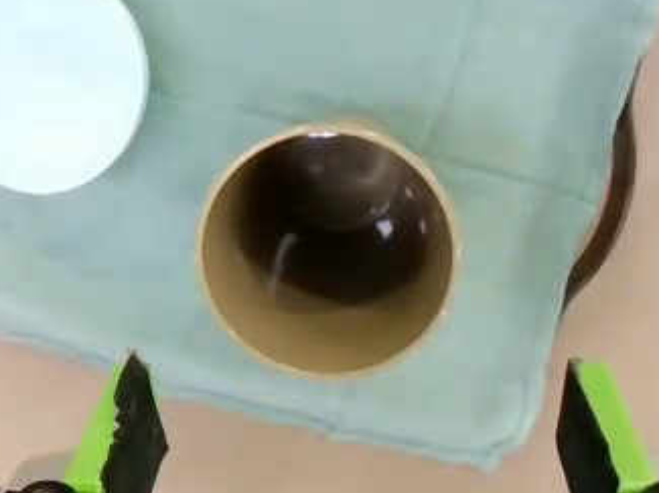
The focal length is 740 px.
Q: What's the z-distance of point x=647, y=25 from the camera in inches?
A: 13.4 in
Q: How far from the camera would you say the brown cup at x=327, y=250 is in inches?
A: 14.4 in
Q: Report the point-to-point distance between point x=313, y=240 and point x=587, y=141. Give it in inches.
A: 6.0 in
